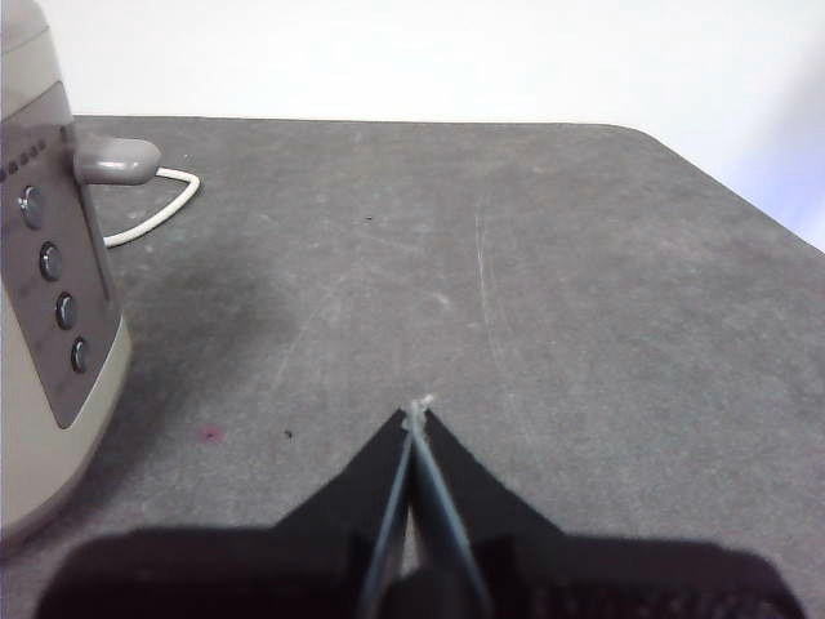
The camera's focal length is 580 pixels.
Would you mind estimating how wide the lever located at (117,160) is? I need it in m. Number only.
Answer: 0.019
What's the range from the camera to the lever located at (117,160)? I need it in m. Number only.
Answer: 0.224
